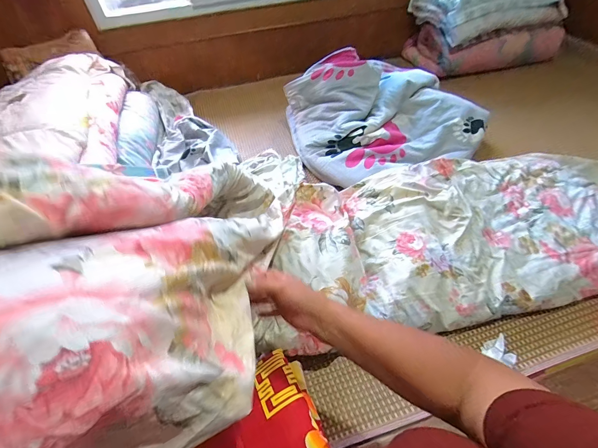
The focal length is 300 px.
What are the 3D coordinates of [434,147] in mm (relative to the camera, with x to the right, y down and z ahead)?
(494, -278, 1091)

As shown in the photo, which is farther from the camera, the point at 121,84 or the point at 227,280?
the point at 121,84

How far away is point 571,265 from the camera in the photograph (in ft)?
2.466

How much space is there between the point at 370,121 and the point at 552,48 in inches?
45.84

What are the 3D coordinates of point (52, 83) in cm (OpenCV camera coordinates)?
(-79.5, -45.3, 96.4)

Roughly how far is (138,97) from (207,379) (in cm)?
137.8

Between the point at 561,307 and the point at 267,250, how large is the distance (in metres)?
0.753

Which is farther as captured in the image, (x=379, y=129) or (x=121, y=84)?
(x=121, y=84)

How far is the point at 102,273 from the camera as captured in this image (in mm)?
254

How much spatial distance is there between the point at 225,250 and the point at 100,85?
1.105 metres

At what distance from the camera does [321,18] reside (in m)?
1.507

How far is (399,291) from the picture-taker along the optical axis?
0.708 m

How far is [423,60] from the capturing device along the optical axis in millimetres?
1650

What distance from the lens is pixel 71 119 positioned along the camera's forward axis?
889 millimetres

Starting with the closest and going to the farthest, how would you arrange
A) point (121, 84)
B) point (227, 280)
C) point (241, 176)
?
point (227, 280) < point (241, 176) < point (121, 84)

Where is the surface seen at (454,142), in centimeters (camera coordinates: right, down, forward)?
(57.0, -30.1, 109.8)

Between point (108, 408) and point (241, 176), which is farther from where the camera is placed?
point (241, 176)

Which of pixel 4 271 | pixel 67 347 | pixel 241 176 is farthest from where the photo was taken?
pixel 241 176

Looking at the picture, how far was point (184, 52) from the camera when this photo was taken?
154.5cm

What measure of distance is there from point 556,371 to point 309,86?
1.125 meters

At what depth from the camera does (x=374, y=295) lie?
2.373 feet

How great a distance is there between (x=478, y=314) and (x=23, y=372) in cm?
80.3

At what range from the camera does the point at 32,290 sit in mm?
219
